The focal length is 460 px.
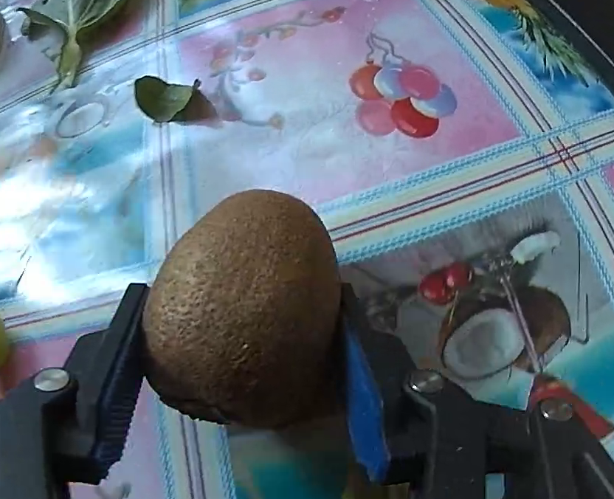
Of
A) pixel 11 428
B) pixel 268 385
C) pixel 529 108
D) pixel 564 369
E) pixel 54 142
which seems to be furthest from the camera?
pixel 54 142

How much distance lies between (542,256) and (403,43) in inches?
4.36

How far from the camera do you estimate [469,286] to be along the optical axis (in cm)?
13.2

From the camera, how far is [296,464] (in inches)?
4.67

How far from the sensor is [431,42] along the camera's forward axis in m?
0.179

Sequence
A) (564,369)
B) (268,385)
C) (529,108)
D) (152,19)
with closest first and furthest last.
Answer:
(268,385)
(564,369)
(529,108)
(152,19)

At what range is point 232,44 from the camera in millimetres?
206

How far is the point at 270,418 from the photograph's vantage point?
0.101 m

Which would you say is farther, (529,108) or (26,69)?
(26,69)

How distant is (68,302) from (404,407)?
0.133 meters

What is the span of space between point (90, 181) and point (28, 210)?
0.036 m

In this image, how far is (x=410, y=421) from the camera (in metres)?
0.076

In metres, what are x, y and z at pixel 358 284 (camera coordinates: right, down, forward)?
(0.016, 0.011, 0.140)

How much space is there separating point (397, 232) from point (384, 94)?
0.202 feet

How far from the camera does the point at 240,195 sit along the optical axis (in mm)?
114

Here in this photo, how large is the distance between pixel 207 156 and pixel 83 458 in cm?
13.4

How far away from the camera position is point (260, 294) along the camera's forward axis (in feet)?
0.307

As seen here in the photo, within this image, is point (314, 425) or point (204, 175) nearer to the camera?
point (314, 425)

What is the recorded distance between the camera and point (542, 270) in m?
0.128

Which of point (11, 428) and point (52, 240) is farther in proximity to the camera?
point (52, 240)

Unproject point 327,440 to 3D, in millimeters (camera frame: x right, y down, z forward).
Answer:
(7, 54, 121)

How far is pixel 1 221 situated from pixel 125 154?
2.88 inches

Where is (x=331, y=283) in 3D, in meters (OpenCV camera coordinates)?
(0.006, 0.008, 0.104)
